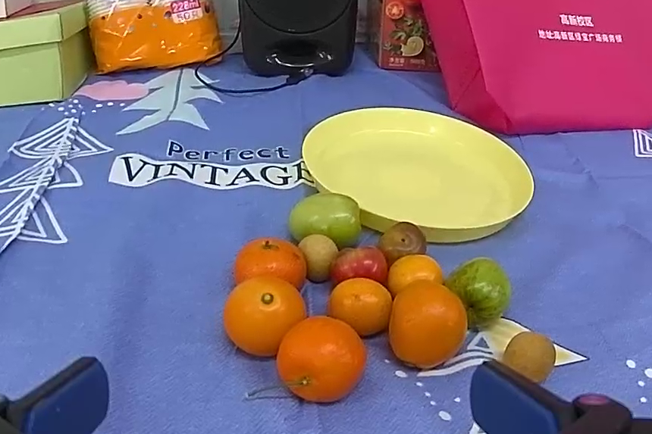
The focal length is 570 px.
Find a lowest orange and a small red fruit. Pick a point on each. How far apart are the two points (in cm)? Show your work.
Lowest orange: at (321, 359), depth: about 26.1 cm
Small red fruit: at (359, 264), depth: about 33.6 cm
Difference across the image: about 4.9 cm
Depth difference = 33.6 - 26.1 = 7.5 cm
Total distance = sqrt(difference across the image^2 + depth difference^2) = sqrt(4.9^2 + 7.5^2) = 9.0 cm
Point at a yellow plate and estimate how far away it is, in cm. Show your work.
Pixel: (418, 172)
Edges: (302, 150), (532, 197)
Size in pixels = sqrt((532 - 302)^2 + (197 - 150)^2) = 235 px
Actual size: about 19.5 cm
Depth = focal length * actual size / size in pixels = 570 * 19.5 / 235 = 47.3 cm
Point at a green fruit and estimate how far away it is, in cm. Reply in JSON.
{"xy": [325, 219], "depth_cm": 37.7}
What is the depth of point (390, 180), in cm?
45.7
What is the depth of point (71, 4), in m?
0.610
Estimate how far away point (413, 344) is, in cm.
28.3
